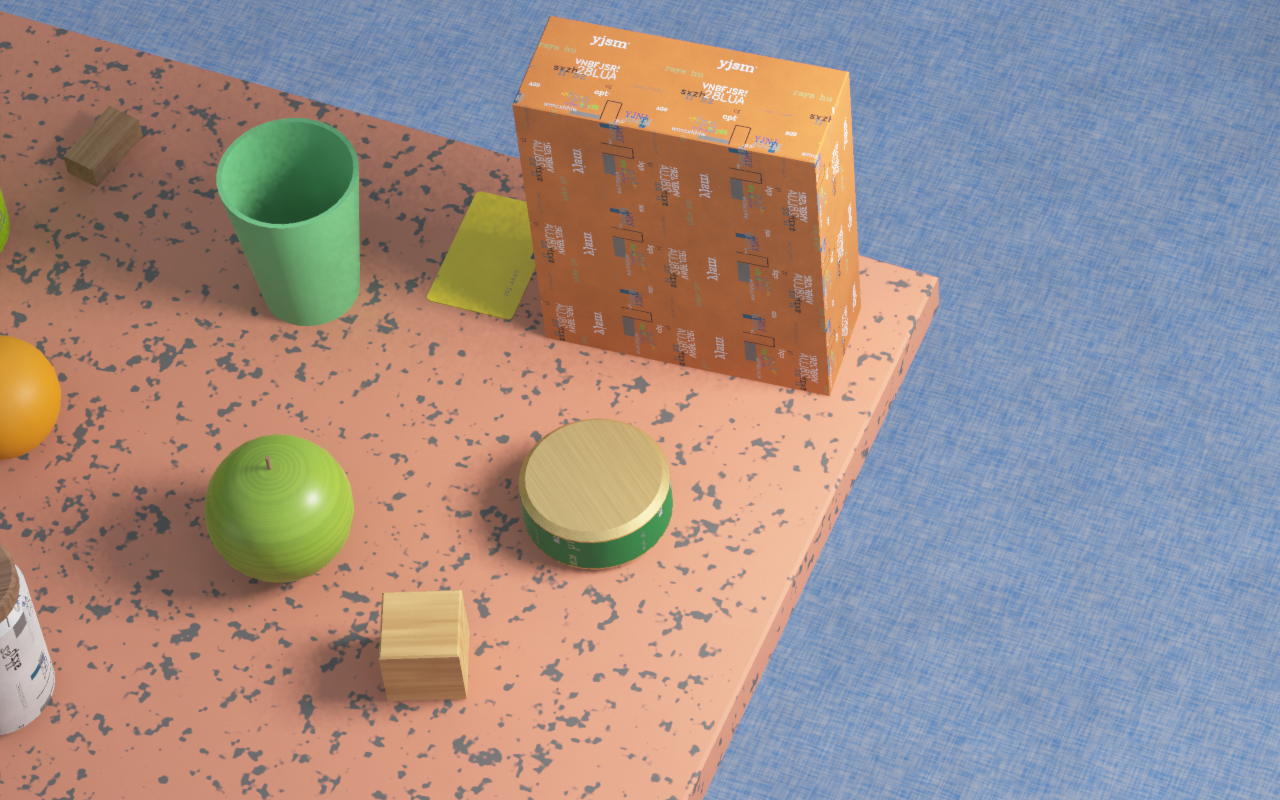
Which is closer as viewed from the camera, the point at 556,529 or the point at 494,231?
the point at 556,529

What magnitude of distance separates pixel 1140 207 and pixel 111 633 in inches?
60.79

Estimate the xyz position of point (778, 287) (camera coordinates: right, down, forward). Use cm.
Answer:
(7.7, -6.3, 249.0)

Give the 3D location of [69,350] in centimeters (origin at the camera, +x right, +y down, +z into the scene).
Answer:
(-33.5, -2.9, 261.8)

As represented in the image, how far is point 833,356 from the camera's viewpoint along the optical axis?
2545 millimetres

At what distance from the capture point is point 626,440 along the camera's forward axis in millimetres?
2507

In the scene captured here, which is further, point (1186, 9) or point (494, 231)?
point (1186, 9)

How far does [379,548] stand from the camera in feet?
8.259

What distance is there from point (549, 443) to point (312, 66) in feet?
5.038

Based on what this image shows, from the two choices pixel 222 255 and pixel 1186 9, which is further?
pixel 1186 9

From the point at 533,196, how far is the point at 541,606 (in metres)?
0.229

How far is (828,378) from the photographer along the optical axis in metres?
2.544

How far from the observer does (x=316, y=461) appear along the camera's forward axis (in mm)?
2470

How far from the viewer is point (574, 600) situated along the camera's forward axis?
2487mm

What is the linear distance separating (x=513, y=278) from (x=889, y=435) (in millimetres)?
1116

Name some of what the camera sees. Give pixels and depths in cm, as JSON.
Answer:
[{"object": "can", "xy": [596, 493], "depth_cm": 248.6}, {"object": "card", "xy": [488, 259], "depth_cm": 263.6}]

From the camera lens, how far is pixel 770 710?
11.641 ft

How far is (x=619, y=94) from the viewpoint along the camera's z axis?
2429mm
